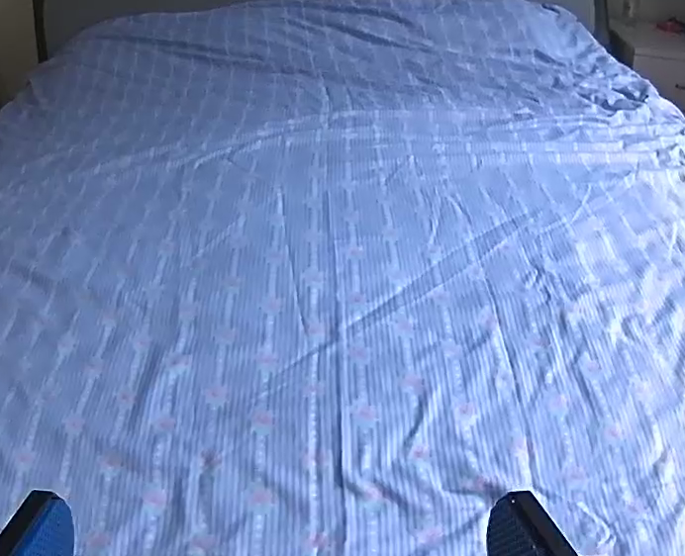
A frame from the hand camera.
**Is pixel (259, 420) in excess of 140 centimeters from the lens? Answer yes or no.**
no

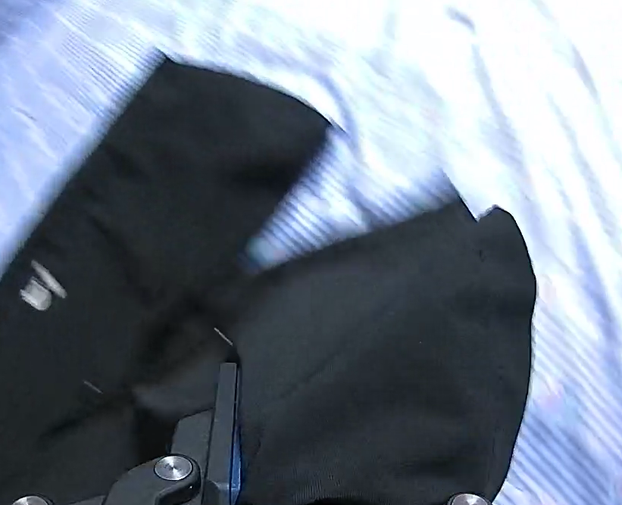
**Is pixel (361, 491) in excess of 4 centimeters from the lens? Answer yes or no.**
yes

